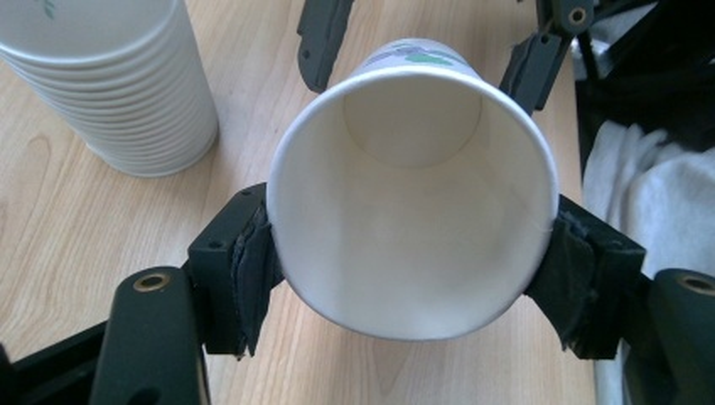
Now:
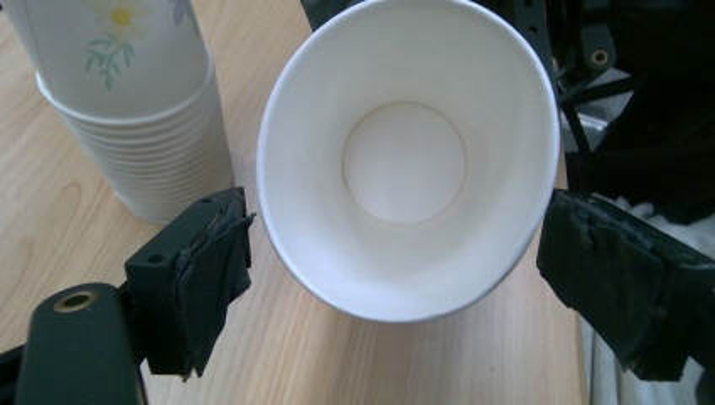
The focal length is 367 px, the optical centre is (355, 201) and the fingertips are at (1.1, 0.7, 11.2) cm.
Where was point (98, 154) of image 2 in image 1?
[57, 101]
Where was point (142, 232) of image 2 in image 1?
[124, 186]
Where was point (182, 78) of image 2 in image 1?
[143, 4]
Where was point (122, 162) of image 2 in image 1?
[87, 110]
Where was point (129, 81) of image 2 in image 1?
[74, 11]
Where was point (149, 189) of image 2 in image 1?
[124, 140]
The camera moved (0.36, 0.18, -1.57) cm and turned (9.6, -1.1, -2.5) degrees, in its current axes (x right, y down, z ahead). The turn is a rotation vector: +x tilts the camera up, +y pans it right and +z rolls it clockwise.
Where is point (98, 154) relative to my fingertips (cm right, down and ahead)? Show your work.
Match in image 1: (57, 101)
Lens distortion: small
Corrected for the turn = (57, 101) rotated by (-9.6, 1.1, 2.5) degrees = (81, 154)
Shift in x = 81 - 98 = -17 px
Pixels from centre = 81 - 355 = -274 px
Depth = (focal length * move right - pixels from centre * move ahead) / shift = (367 * 0.36 - (-274) * (-1.57)) / (-17) = (132.12 - 430.18) / (-17) = -298.06 / (-17) = 17.5 cm
Right of the camera ~ -12.4 cm
Down from the camera ~ -2.3 cm
From the fingertips = (right, down, depth) - fingertips = (-12.4, -2.3, 17.5) - (1.1, 0.7, 11.2) = (-13.5, -3.0, 6.3) cm
Between the fingers? no
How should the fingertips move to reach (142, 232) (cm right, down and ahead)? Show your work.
Match in image 1: (124, 186)
Lens distortion: small
Corrected for the turn = (124, 186) rotated by (-9.6, 1.1, 2.5) degrees = (132, 238)
Shift in x = 132 - 142 = -10 px
Pixels from centre = 132 - 355 = -223 px
Depth = (focal length * move right - pixels from centre * move ahead) / shift = (367 * 0.36 - (-223) * (-1.57)) / (-10) = (132.12 - 350.11) / (-10) = -217.99 / (-10) = 21.8 cm
Right of the camera ~ -12.8 cm
Down from the camera ~ 1.8 cm
From the fingertips = (right, down, depth) - fingertips = (-12.8, 1.8, 21.8) - (1.1, 0.7, 11.2) = (-13.9, 1.1, 10.6) cm
Between the fingers? no
